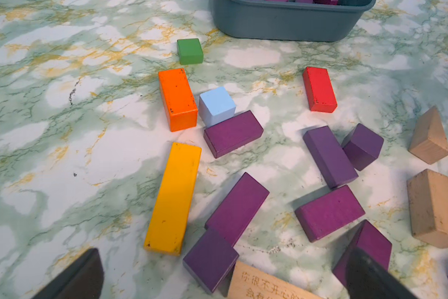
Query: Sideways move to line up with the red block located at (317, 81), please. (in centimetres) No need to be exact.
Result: It's 13 centimetres to the right.
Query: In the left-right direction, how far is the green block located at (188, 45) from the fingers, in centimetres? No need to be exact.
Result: It's 4 centimetres to the left.
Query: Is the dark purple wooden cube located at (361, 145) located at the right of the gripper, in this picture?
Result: yes
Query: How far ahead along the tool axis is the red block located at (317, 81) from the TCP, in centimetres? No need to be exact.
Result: 25 centimetres more.
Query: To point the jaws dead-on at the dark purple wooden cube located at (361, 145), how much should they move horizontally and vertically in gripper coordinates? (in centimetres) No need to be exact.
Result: It's 15 centimetres to the right and 5 centimetres down.
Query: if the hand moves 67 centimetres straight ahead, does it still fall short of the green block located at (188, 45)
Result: no
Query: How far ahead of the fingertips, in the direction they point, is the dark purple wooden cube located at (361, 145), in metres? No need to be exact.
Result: 0.16 metres or so.
